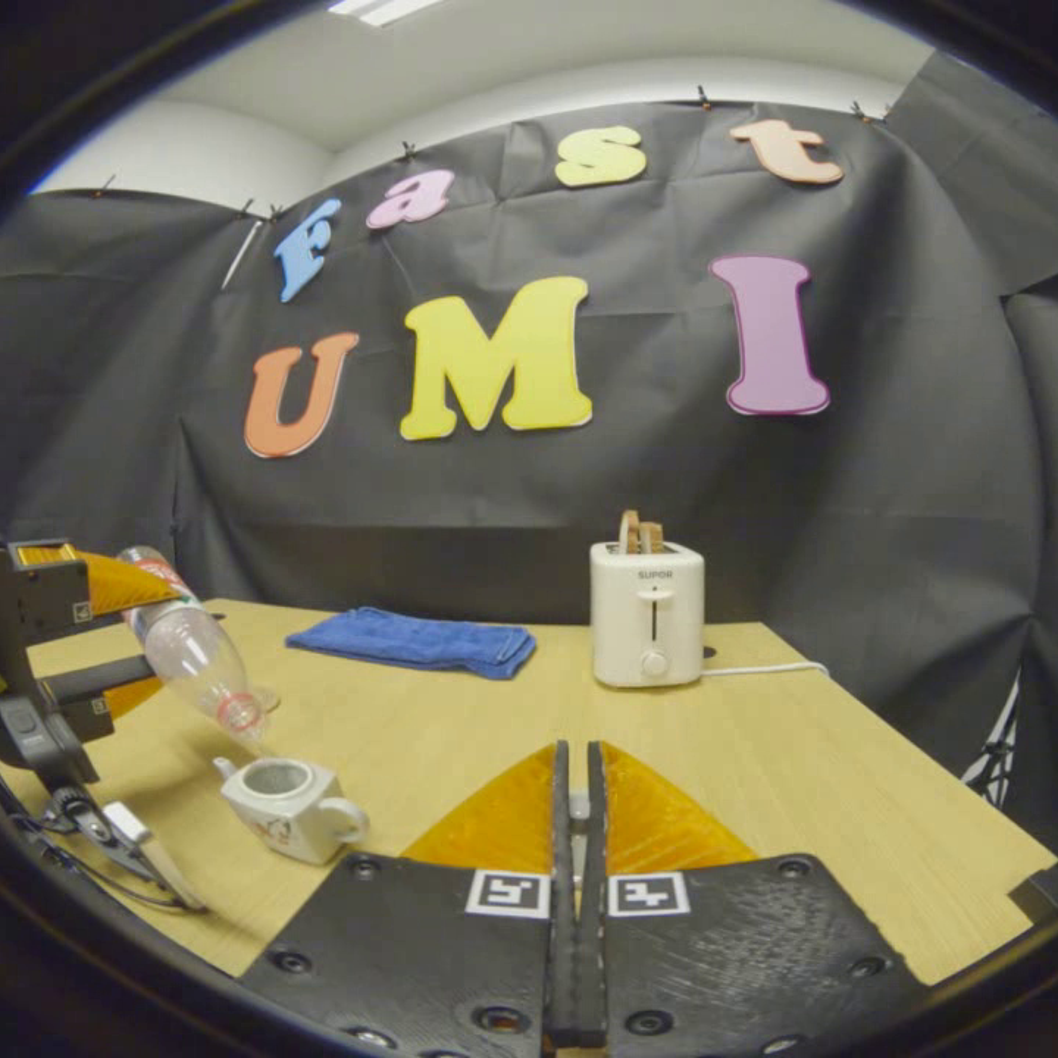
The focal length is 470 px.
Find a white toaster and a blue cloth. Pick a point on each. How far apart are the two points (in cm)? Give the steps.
White toaster: pixel (644, 585), depth ≈ 48.0 cm
Blue cloth: pixel (382, 637), depth ≈ 61.8 cm
Offset in the image plane ≈ 36.9 cm
Depth offset = 61.8 - 48.0 = 13.8 cm
Total distance = √(offset in the image plane² + depth offset²) = √(36.9² + 13.8²) = 39.4 cm
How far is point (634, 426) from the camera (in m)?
0.685
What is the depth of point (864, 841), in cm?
19.0
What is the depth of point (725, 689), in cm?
47.5
